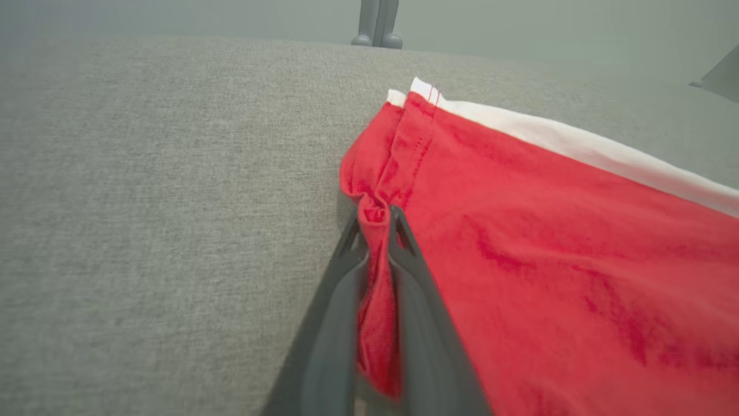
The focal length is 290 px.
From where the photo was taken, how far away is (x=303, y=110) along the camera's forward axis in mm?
165

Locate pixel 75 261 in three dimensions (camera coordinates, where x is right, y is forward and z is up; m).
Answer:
(-0.107, 0.099, -0.020)

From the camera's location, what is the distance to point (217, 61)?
0.185 meters

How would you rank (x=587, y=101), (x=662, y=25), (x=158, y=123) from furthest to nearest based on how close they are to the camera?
(x=662, y=25), (x=587, y=101), (x=158, y=123)

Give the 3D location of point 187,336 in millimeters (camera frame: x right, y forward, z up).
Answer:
(-60, 92, -42)

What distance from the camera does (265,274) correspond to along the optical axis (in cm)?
10.7

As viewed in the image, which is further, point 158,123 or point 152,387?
point 158,123

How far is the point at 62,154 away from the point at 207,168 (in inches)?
2.64

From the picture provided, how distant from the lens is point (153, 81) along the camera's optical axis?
0.162 m

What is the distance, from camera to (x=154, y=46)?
0.187 m

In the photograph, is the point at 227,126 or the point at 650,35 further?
the point at 650,35

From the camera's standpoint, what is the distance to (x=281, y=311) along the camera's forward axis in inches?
3.98

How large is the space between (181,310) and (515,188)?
15.4 centimetres

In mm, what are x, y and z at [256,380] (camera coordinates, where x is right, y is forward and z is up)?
(-35, 89, -54)

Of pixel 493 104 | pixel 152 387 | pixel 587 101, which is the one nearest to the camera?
pixel 152 387

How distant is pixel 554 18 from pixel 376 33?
1.219ft

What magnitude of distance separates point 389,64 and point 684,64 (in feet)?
3.239

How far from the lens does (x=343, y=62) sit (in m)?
0.212

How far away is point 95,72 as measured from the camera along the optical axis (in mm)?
160

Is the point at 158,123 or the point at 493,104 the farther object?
the point at 493,104

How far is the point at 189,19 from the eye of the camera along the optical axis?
0.435 meters

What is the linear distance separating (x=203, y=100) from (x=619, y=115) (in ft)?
1.039
